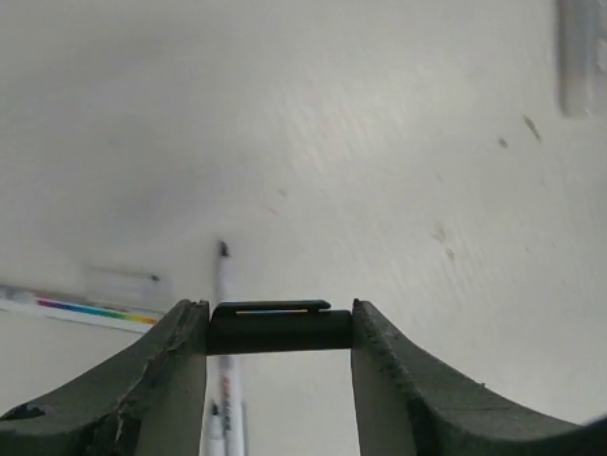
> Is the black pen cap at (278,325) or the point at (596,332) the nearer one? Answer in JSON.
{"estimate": "black pen cap at (278,325)"}
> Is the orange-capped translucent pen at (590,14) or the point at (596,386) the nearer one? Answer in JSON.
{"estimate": "orange-capped translucent pen at (590,14)"}
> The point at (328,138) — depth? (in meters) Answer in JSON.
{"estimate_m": 0.251}
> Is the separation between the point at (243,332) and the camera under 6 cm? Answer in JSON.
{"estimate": false}
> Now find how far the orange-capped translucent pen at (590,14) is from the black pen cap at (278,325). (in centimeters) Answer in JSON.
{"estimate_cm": 20.9}
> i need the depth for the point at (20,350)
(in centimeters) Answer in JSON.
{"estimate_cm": 24.8}
